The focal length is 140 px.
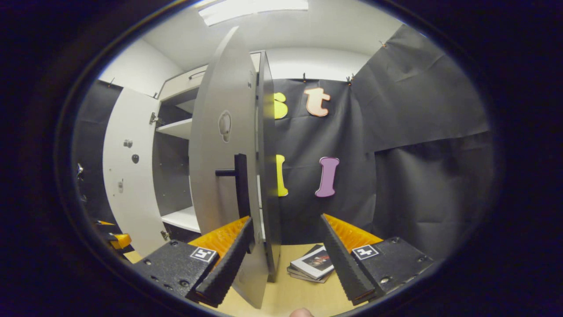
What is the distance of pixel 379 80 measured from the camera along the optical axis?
1.748 feet

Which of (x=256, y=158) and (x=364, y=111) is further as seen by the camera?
(x=364, y=111)

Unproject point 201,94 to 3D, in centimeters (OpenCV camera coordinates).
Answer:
(-9.2, -8.7, 12.4)

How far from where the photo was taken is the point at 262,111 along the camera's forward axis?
360 mm

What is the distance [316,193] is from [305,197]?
3.08 inches

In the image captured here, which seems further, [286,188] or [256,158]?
[286,188]

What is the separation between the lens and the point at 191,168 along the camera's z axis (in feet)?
0.403

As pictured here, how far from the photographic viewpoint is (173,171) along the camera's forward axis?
543 millimetres

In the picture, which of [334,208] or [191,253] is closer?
[191,253]

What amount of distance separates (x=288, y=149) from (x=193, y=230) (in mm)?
707

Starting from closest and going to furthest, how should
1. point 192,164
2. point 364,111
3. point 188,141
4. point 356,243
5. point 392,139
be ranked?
1. point 356,243
2. point 192,164
3. point 392,139
4. point 188,141
5. point 364,111

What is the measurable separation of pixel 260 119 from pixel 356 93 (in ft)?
2.944

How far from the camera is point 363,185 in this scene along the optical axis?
0.819m

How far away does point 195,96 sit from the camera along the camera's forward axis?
1.537 feet

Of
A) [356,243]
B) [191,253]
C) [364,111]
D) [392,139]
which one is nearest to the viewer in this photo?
[191,253]

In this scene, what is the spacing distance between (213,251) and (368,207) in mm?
1024

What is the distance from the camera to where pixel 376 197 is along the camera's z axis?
75.6cm

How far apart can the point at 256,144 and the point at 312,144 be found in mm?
572

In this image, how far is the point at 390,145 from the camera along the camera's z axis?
0.569m

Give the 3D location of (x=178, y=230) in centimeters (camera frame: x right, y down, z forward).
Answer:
(-52.2, 39.3, 48.1)

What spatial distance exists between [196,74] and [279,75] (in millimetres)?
725

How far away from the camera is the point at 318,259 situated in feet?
1.506

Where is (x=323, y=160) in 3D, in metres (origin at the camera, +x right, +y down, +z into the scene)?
(0.261, -0.005, 0.853)
